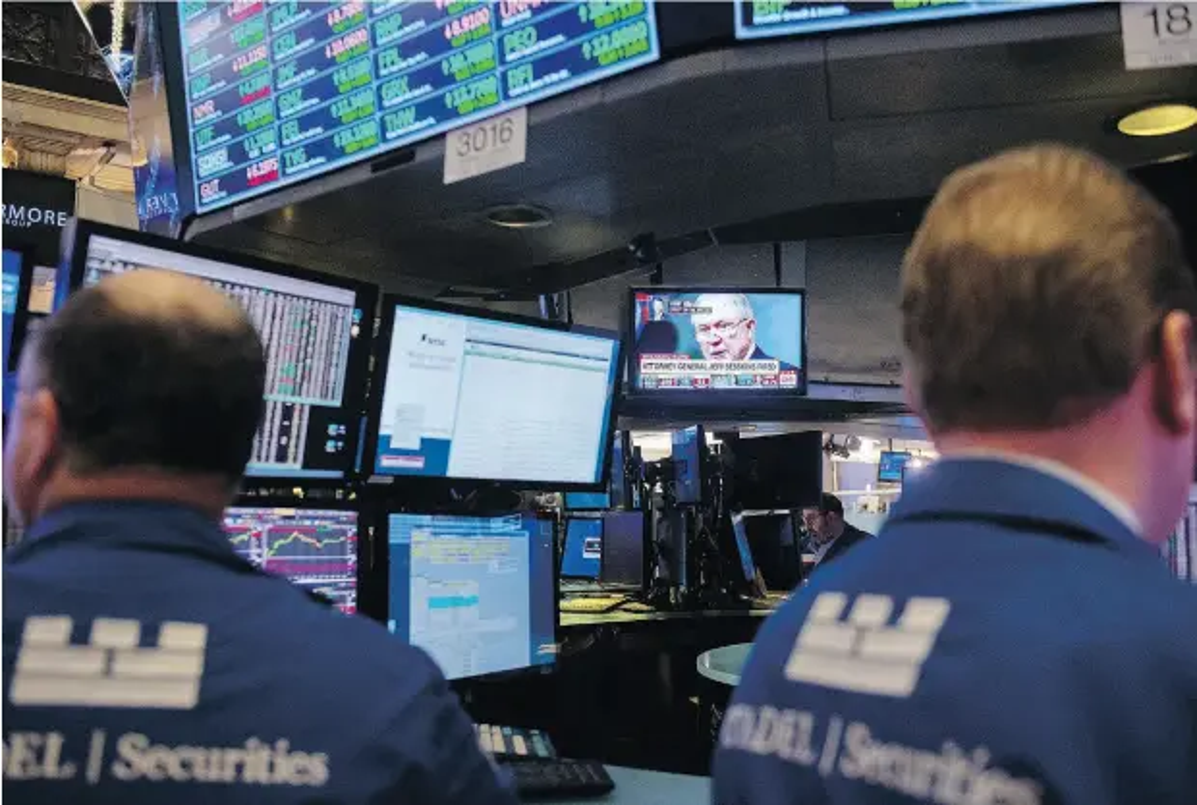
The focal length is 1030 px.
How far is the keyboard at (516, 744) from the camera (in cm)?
183.3
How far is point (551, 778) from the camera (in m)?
1.712
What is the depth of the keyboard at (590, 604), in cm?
364.0
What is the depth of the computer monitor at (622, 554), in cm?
422.3
